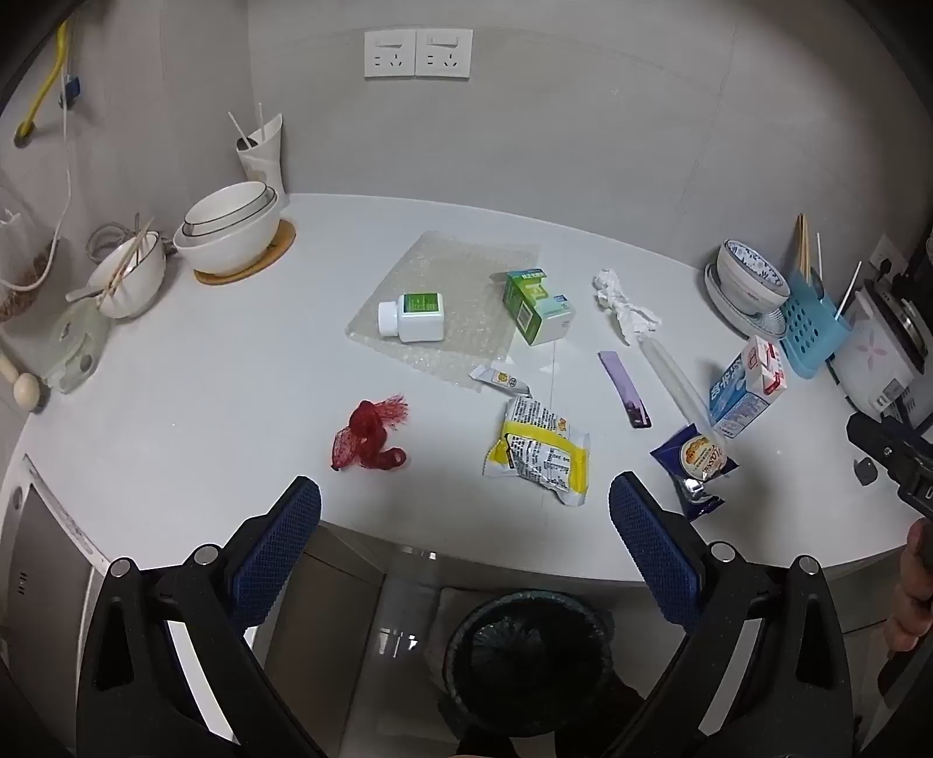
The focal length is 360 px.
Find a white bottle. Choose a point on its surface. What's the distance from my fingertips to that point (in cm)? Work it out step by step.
Where the fingertips would meet: at (462, 476), depth ≈ 13.1 cm
White bottle: at (413, 319), depth ≈ 35.2 cm
Forward = object depth − fingertip depth = 35.2 − 13.1 = 22.1 cm
Right of the fingertips ≈ -5.0 cm
Down from the fingertips ≈ -9.8 cm
Total distance = √(forward² + right² + down²) = √(22.1² + (-5.0)² + (-9.8)²) = 24.7 cm
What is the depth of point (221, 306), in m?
0.409
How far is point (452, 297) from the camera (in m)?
0.437
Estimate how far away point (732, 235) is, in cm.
47.7
